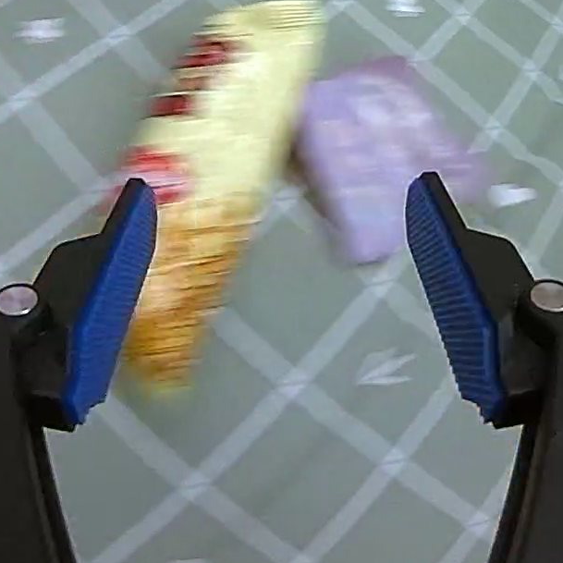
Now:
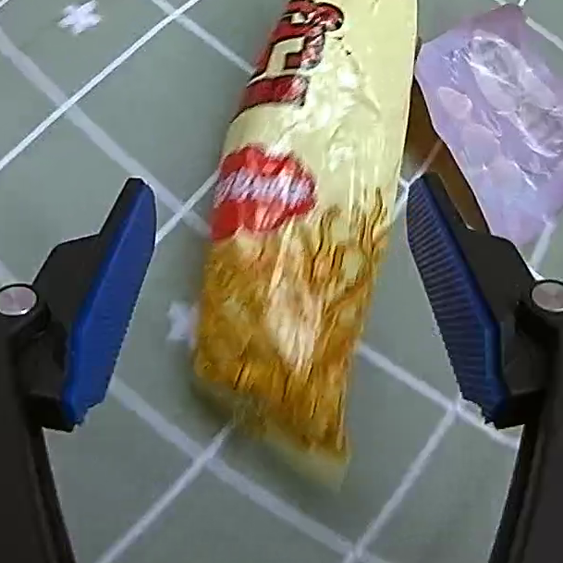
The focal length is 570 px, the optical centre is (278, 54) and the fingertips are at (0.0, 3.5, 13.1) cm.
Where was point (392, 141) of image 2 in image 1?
[270, 158]
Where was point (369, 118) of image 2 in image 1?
[248, 136]
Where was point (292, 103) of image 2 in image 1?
[190, 117]
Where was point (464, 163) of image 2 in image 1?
[338, 184]
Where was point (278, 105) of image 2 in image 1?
[178, 118]
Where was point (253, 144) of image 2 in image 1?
[151, 145]
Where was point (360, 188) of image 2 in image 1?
[231, 189]
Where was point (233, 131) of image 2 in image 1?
[138, 133]
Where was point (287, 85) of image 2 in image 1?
[187, 103]
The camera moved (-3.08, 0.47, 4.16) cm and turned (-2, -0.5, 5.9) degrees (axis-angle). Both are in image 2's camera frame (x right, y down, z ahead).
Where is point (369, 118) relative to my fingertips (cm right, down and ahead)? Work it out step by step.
Match in image 1: (248, 136)
Lens distortion: small
Without the rotation = (248, 136) rotated by (2, 0.5, -5.9) degrees = (261, 118)
Shift in x = 261 − 369 = -108 px
Pixels from centre = 261 − 278 = -17 px
Depth = (focal length × move right − pixels from centre × move ahead) ÷ shift = (570 × (-3.08) − (-17) × 4.16) ÷ (-108) = (-1755.6 − (-70.72)) ÷ (-108) = -1684.88 ÷ (-108) = 15.6 cm
Right of the camera = (x − centre x) × depth ÷ focal length = (369 − 278) × 15.6 ÷ 570 = 2.5 cm
Down from the camera = (y − centre y) × depth ÷ focal length = (118 − 54) × 15.6 ÷ 570 = 1.8 cm
From the fingertips = (right, down, depth) − fingertips = (2.5, 1.8, 15.6) − (0.0, 3.5, 13.1) = (2.5, -1.7, 2.5) cm
If I closed now, would that point be between the fingertips? no
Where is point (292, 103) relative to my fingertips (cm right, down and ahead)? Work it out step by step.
Match in image 1: (190, 117)
Lens distortion: small
Without the rotation = (190, 117) rotated by (2, 0.5, -5.9) degrees = (201, 105)
Shift in x = 201 − 292 = -91 px
Pixels from centre = 201 − 278 = -77 px
Depth = (focal length × move right − pixels from centre × move ahead) ÷ shift = (570 × (-3.08) − (-77) × 4.16) ÷ (-91) = (-1755.6 − (-320.32)) ÷ (-91) = -1435.28 ÷ (-91) = 15.8 cm
Right of the camera = (x − centre x) × depth ÷ focal length = (292 − 278) × 15.8 ÷ 570 = 0.4 cm
Down from the camera = (y − centre y) × depth ÷ focal length = (103 − 54) × 15.8 ÷ 570 = 1.4 cm
From the fingertips = (right, down, depth) − fingertips = (0.4, 1.4, 15.8) − (0.0, 3.5, 13.1) = (0.4, -2.1, 2.7) cm
If I closed now, would that point be between the fingertips? no
